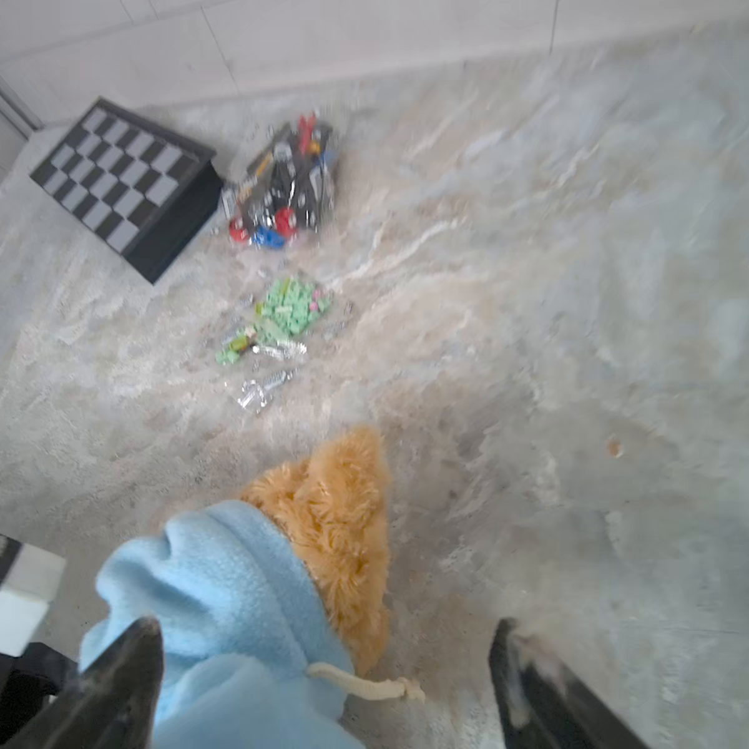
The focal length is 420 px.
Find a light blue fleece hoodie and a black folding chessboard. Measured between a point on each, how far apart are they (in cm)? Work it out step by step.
Light blue fleece hoodie: pixel (216, 575), depth ≈ 15.1 cm
Black folding chessboard: pixel (129, 175), depth ≈ 42.3 cm
Offset in the image plane ≈ 31.2 cm
Depth offset = 42.3 − 15.1 = 27.2 cm
Total distance = √(offset in the image plane² + depth offset²) = √(31.2² + 27.2²) = 41.4 cm
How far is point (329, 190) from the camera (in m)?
0.342
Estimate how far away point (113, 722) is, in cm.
6.9
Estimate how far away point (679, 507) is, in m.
0.208
